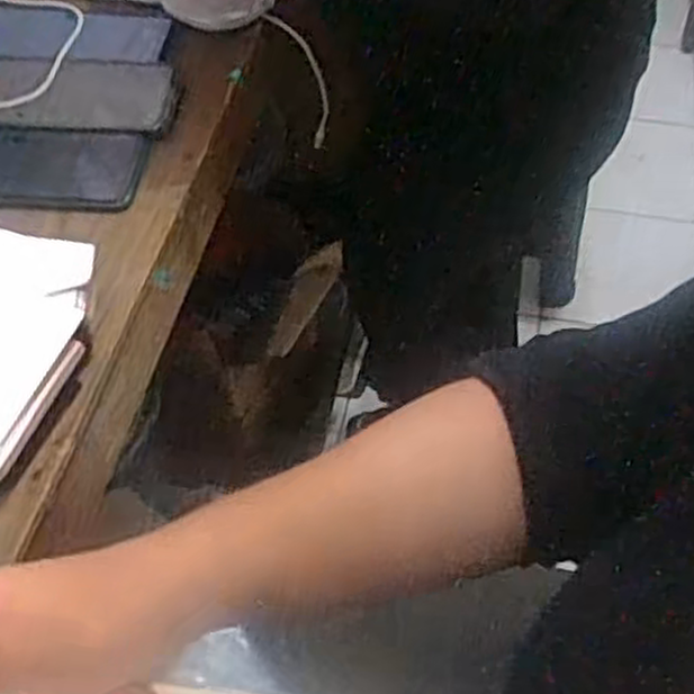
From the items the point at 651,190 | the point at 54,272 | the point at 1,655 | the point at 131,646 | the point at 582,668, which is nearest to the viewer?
the point at 1,655

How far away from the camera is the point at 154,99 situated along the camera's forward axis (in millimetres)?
666

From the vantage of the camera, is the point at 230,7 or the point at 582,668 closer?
the point at 582,668

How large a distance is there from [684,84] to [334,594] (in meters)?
1.494

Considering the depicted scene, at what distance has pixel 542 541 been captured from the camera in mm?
369

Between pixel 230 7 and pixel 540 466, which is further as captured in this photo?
pixel 230 7

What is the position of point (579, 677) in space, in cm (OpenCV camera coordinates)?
(9.3, 13.1, 34.7)

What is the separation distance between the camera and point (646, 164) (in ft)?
5.375

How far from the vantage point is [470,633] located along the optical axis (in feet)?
1.181

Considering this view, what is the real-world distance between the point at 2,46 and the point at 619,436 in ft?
1.938

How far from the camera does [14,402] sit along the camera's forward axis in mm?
510

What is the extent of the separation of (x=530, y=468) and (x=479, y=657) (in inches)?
3.15

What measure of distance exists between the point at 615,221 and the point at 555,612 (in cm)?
125.0

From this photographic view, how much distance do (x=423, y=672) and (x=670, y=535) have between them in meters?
0.114

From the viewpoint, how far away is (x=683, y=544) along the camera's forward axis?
347 mm

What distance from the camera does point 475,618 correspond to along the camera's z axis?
0.362 meters

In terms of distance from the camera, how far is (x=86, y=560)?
1.077 feet

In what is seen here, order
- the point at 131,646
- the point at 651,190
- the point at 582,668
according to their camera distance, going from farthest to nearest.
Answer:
the point at 651,190, the point at 582,668, the point at 131,646

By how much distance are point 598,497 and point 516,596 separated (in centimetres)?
5.4

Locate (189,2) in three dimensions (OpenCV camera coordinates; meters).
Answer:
(-0.130, -0.287, 0.743)

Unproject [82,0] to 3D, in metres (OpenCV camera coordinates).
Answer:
(-0.223, -0.294, 0.766)

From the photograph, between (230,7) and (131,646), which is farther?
(230,7)

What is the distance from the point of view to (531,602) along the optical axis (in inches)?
14.26
